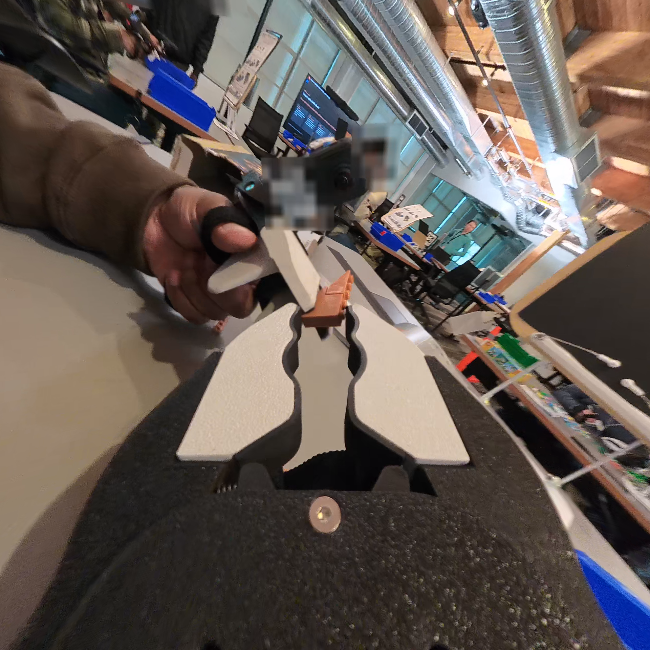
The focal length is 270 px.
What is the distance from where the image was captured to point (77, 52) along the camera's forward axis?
1236 mm

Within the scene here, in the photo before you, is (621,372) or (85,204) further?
(621,372)

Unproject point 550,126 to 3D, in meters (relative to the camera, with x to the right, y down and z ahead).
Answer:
(2.499, -2.196, 3.016)

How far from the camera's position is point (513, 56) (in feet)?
8.182

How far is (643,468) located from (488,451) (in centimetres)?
232.9

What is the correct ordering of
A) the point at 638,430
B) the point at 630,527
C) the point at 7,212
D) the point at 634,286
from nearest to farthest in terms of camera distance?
the point at 7,212, the point at 638,430, the point at 634,286, the point at 630,527

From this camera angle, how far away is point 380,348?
98mm

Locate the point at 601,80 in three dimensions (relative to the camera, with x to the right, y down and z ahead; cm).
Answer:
(279.2, -246.8, 275.1)

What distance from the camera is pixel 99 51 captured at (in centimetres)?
123.6

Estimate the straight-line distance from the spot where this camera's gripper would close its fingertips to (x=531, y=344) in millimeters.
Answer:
466

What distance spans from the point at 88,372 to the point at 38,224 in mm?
145

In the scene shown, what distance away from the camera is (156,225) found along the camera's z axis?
0.213 m

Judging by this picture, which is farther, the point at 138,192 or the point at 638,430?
the point at 638,430

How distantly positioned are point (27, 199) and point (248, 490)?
0.909ft

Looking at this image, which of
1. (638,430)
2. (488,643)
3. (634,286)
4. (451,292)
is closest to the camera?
(488,643)

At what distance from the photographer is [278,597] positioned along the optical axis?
0.041 meters

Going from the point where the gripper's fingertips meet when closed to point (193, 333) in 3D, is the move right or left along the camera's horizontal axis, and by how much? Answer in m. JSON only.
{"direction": "left", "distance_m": 0.116}

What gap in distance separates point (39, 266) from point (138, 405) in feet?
0.452

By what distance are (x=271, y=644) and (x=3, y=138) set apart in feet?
1.002

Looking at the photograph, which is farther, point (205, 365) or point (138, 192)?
point (138, 192)

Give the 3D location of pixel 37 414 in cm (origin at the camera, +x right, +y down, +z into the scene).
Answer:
(-14.8, 4.6, 14.1)

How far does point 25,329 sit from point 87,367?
0.138 feet

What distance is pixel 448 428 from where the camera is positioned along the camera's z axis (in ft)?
0.231

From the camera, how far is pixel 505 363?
5.122ft

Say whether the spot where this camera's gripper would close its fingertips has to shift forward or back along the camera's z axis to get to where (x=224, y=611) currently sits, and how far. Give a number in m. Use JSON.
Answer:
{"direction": "back", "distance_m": 0.105}

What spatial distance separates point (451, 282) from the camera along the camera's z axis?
3.852 metres

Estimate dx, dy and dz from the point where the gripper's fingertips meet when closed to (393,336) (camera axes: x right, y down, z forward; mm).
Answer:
(27, 13, -40)
